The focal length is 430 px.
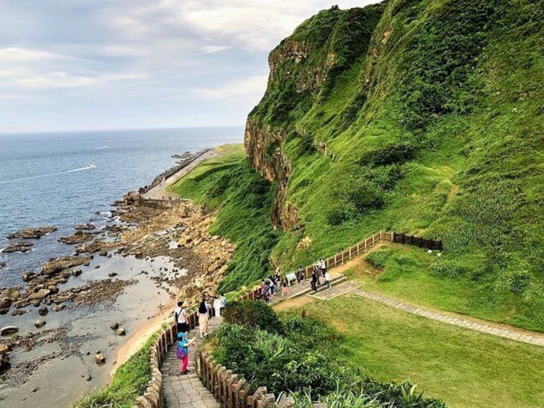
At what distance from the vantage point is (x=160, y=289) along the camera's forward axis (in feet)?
167

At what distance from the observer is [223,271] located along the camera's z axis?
49797 millimetres

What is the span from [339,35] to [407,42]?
832 inches

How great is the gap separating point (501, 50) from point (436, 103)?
8.17 metres

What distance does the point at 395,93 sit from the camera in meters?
46.6

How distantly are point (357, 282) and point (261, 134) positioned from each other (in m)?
56.1

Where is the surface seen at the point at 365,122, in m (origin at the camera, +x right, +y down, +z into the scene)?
(10.25, -8.90, 46.75)

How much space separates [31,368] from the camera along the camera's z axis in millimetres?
34824

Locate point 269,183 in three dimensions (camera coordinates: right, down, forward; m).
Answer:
(-0.46, -3.34, 71.22)

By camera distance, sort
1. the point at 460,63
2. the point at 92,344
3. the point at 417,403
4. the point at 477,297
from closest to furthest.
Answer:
the point at 417,403
the point at 477,297
the point at 92,344
the point at 460,63

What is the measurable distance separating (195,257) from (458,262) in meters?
42.2

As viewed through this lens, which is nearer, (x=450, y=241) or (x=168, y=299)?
(x=450, y=241)

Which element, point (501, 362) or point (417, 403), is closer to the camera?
point (417, 403)

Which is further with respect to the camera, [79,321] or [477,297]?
[79,321]

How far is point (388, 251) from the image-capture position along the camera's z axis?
27275 mm

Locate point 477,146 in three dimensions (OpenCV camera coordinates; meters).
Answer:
(17.25, -4.86, 35.80)

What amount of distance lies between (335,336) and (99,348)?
27.5m

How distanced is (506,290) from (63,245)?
68.9m

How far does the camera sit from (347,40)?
68739 mm

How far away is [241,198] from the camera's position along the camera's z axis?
234 ft

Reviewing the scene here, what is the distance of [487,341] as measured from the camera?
1758cm

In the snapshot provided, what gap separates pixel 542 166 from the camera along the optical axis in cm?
2762

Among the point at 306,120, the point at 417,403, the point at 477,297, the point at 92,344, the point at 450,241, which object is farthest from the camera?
the point at 306,120
